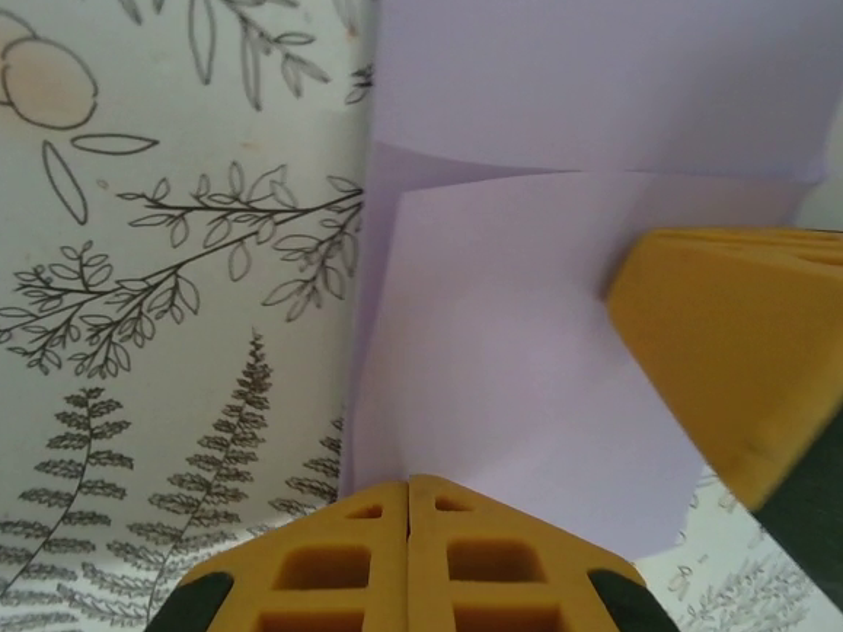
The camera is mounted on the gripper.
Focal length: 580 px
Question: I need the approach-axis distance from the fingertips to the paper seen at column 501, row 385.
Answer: Estimated 18 mm.

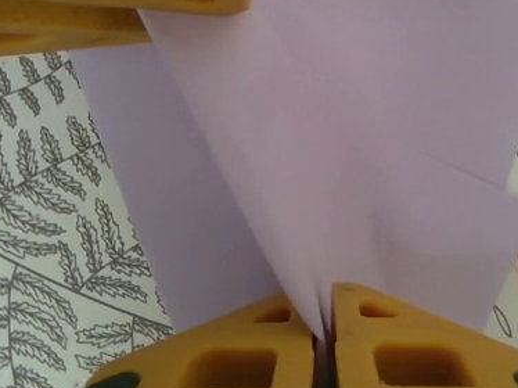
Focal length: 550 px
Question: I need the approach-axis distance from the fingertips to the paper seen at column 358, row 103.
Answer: Estimated 30 mm.

